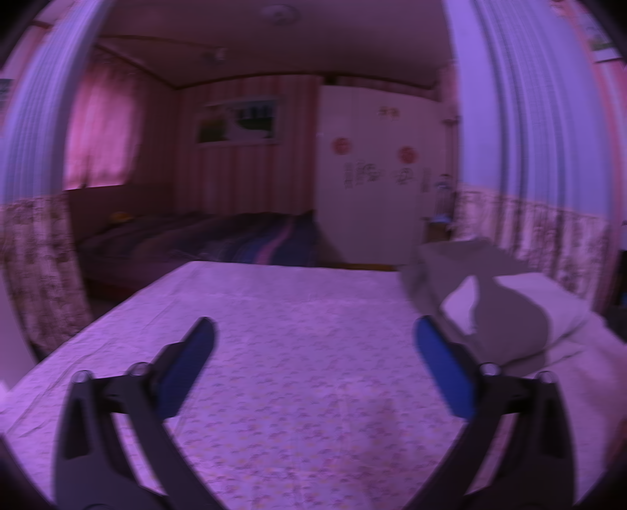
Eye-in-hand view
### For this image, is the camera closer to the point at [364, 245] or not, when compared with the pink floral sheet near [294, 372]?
No.

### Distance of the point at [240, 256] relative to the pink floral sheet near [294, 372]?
About 1.2 m.

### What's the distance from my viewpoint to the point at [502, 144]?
About 0.5 m.

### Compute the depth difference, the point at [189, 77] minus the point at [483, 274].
About 2.2 m.

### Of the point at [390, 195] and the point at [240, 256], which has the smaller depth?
The point at [240, 256].

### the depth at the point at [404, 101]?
About 2.3 m.

